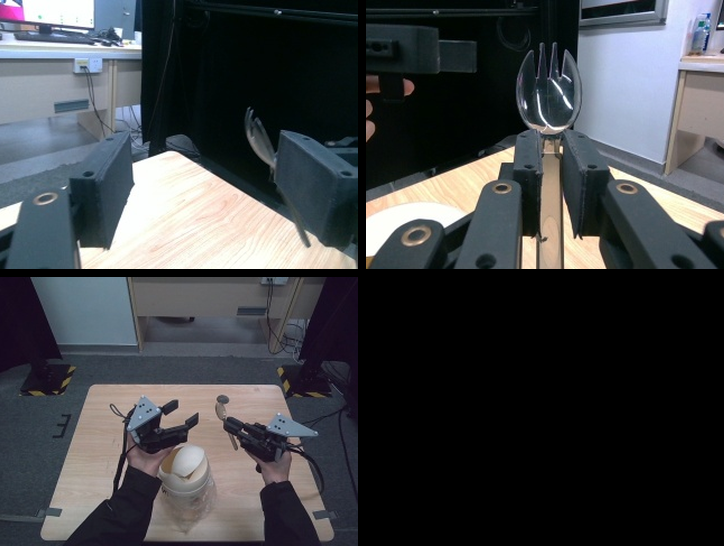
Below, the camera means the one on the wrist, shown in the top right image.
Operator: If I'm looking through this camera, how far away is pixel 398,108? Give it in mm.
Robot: Approximately 1299 millimetres.
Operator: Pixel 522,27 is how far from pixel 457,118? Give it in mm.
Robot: Approximately 754 millimetres.
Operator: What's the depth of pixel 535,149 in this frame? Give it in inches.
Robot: Approximately 3.3 inches.
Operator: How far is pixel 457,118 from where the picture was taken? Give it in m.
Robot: Approximately 1.538 metres.
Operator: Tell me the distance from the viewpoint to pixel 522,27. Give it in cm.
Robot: Approximately 164.6 centimetres.
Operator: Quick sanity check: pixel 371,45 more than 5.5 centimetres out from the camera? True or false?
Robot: True.
